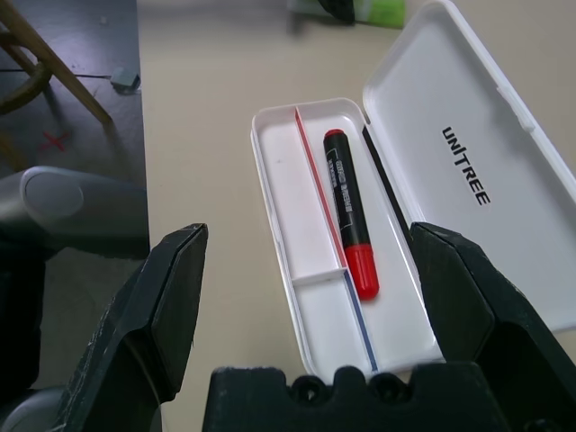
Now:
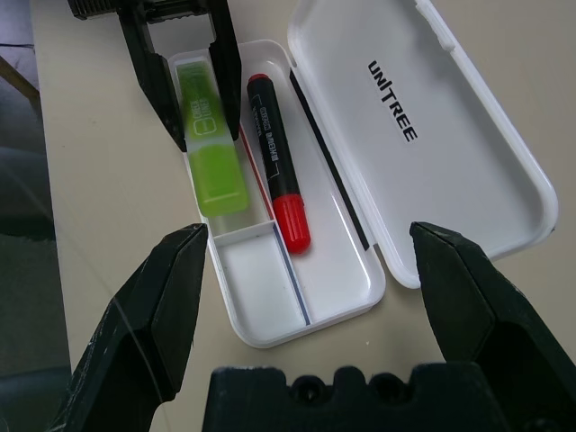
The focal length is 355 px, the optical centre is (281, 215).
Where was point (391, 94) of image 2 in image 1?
[465, 160]
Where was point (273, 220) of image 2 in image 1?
[345, 268]
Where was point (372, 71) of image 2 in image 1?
[446, 136]
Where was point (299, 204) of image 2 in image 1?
[370, 254]
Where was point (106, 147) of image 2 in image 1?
[197, 188]
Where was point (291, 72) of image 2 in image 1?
[364, 128]
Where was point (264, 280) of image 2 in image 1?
[334, 323]
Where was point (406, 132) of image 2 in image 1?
[478, 196]
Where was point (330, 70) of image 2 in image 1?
[404, 131]
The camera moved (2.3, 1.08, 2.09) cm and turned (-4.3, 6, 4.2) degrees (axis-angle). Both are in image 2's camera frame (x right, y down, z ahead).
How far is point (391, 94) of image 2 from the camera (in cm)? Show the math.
Same point in image 1: (465, 160)
Lens distortion: small
Corrected for the turn = (465, 160) rotated by (4.3, -6, -4.2) degrees = (417, 124)
Disparity in y = 124 − 94 = 30 px
Pixels from centre = 124 − 215 = -91 px
Depth = (focal length × move down − pixels from centre × move ahead) ÷ disparity = (355 × 1.08 − (-91) × 2.09) ÷ 30 = (383.4 − (-190.19)) ÷ 30 = 573.59 ÷ 30 = 19.1 cm
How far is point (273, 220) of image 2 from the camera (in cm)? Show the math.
Same point in image 1: (345, 268)
Lens distortion: small
Corrected for the turn = (345, 268) rotated by (4.3, -6, -4.2) degrees = (310, 237)
Disparity in x = 310 − 273 = 37 px
Pixels from centre = 310 − 281 = 29 px
Depth = (focal length × move right − pixels from centre × move ahead) ÷ disparity = (355 × 2.3 − 29 × 2.09) ÷ 37 = (816.5 − 60.61) ÷ 37 = 755.89 ÷ 37 = 20.4 cm
